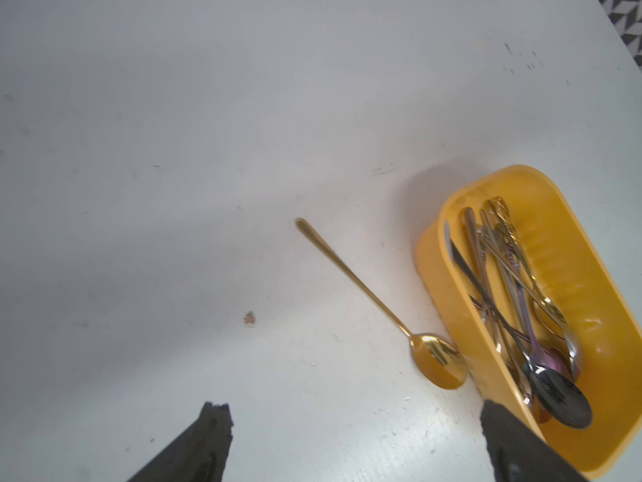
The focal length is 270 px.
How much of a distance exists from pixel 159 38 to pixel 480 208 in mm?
399

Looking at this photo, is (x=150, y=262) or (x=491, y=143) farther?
(x=491, y=143)

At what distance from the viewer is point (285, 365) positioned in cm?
23.4

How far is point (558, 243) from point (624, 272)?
17.4 centimetres

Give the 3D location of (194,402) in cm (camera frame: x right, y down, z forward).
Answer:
(-9.9, 12.0, 21.5)

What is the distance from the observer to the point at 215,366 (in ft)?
0.74

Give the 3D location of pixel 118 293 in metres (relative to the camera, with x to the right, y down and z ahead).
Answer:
(-0.162, 0.041, 0.230)

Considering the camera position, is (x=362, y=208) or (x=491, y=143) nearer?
(x=362, y=208)

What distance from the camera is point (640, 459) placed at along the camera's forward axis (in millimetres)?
266

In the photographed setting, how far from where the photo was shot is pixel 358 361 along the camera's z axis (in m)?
0.24

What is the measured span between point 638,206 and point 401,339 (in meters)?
0.46

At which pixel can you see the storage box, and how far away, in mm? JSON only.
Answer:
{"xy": [600, 291], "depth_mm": 256}

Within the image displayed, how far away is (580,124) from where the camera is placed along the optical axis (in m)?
0.42

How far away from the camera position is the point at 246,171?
284 millimetres

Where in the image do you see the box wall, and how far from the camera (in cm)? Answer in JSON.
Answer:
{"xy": [474, 328], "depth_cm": 21.4}

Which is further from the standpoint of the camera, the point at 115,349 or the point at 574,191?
the point at 574,191

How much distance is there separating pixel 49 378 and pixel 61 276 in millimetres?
70

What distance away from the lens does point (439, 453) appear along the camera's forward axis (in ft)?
0.76

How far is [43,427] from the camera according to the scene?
197mm
